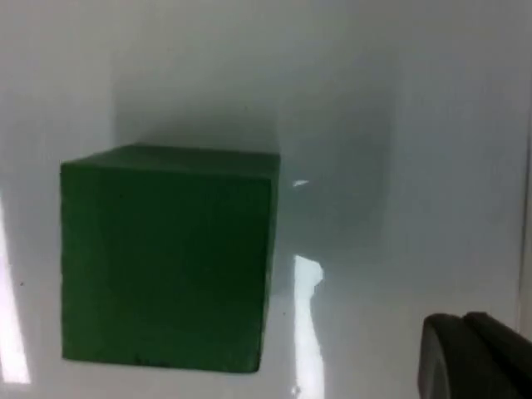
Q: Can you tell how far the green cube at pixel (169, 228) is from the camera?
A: 121 mm.
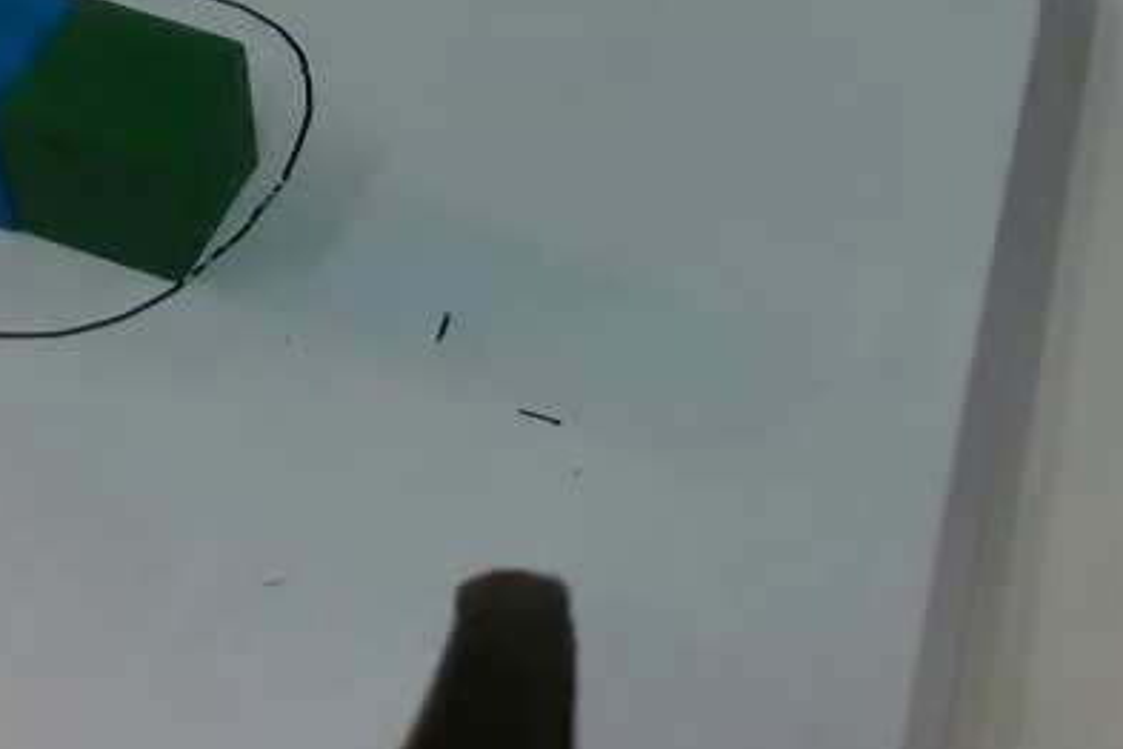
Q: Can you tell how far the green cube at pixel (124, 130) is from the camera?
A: 435 mm.
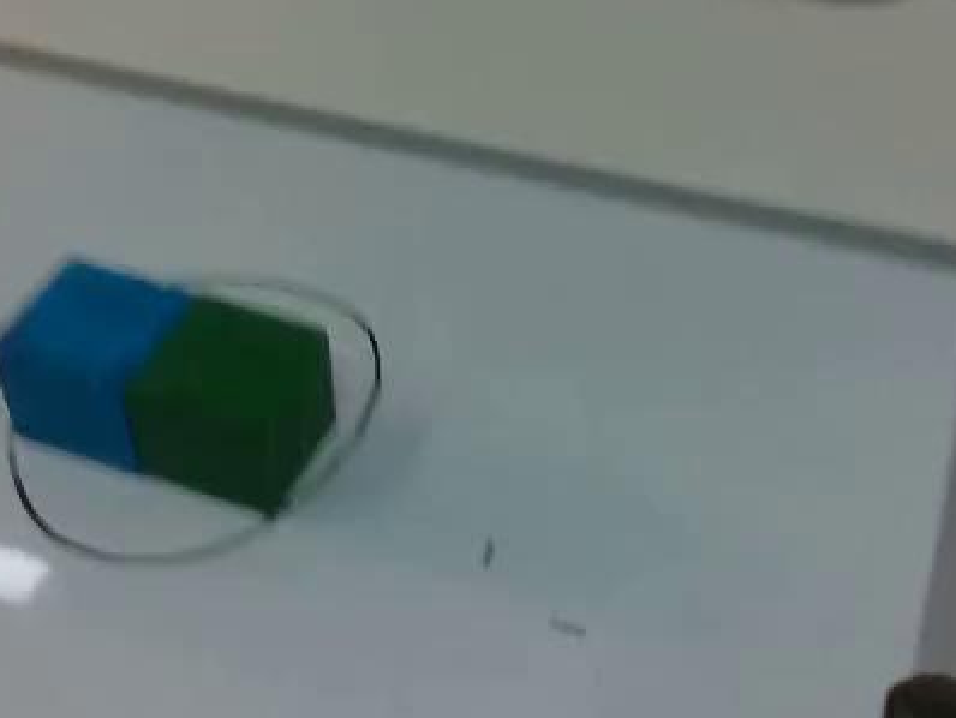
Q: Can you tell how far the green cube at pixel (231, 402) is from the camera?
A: 450 mm.
